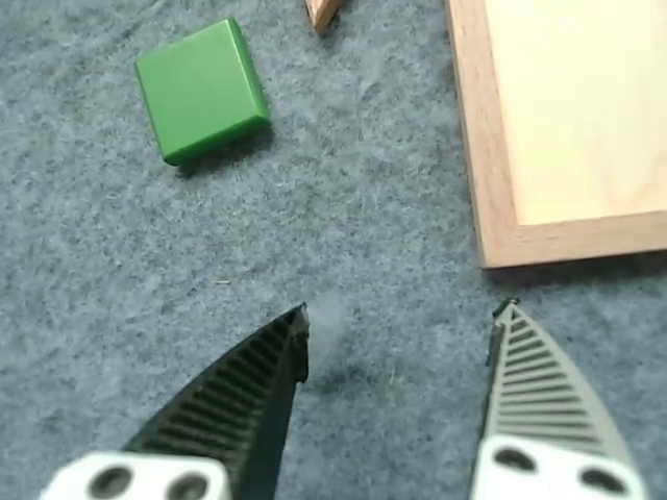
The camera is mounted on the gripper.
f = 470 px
I need the actual distance from the green square at x=201, y=91 to the spot at pixel x=157, y=267, not the on-screen one.
Options: 98 mm | 57 mm
57 mm
I need the actual distance from the spot at pixel x=468, y=93 to the spot at pixel x=594, y=191, not the on-screen one.
Options: 78 mm | 43 mm
43 mm
I need the actual distance from the spot at pixel x=69, y=358 to the spot at pixel x=525, y=56, not the on-screen one.
Options: 254 mm | 168 mm
168 mm
I need the actual distance from the spot at pixel x=168, y=301 to the spot at pixel x=362, y=143, not the on-screen one.
Options: 78 mm | 40 mm
78 mm
Would you say the green square at x=201, y=91 sits under 300 mm away from the camera?
Options: No | Yes
Yes
camera to the spot at pixel x=525, y=56 distance pls
Options: 234 mm | 75 mm | 132 mm | 42 mm
132 mm
Give the depth of the spot at pixel x=69, y=358 relative to the camera.
Options: 43 mm | 155 mm | 82 mm
155 mm
Estimate the distance between the camera and the spot at pixel x=157, y=267.
Options: 88 mm | 151 mm
151 mm
